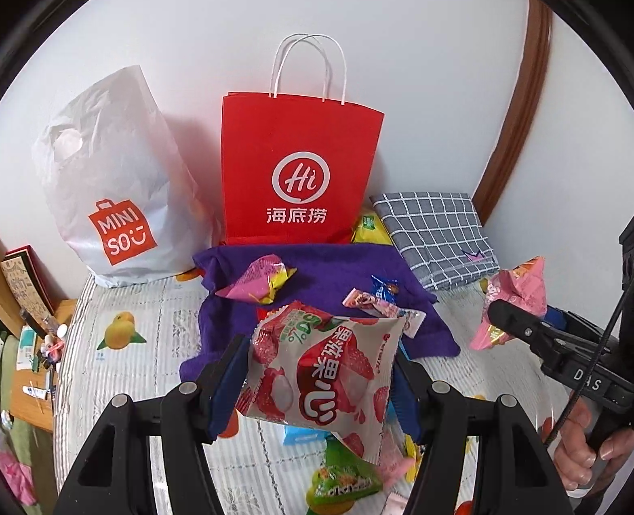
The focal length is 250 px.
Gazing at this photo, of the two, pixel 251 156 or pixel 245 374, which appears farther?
pixel 251 156

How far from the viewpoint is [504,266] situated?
1.941 ft

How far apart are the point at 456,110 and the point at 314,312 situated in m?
0.587

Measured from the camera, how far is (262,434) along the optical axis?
214 millimetres

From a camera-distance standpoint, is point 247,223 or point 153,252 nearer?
point 153,252

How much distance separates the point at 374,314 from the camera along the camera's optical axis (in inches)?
14.32

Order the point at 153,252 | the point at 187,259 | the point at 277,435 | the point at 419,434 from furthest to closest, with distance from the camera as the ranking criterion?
1. the point at 187,259
2. the point at 153,252
3. the point at 277,435
4. the point at 419,434

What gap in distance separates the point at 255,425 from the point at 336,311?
200 mm

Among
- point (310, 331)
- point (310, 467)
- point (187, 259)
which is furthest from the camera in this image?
point (187, 259)

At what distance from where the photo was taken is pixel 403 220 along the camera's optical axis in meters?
0.497

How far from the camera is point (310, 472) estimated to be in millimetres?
188

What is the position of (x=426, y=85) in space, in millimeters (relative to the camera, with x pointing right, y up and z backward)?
(222, 357, -382)

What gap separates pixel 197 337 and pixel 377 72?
52.2 cm

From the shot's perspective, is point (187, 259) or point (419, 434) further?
point (187, 259)

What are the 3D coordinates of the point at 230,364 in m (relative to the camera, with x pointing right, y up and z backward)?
(-0.035, -0.042, -0.088)

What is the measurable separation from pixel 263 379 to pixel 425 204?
21.46 inches

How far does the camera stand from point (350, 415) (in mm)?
87

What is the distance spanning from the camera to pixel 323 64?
32.4 centimetres

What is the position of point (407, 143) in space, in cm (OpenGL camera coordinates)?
(19.6, 25.0, -47.3)

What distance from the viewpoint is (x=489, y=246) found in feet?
1.824

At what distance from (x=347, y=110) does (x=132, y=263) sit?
0.376 metres

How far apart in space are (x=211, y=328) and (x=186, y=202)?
17.9 cm

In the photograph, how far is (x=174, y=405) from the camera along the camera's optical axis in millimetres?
59
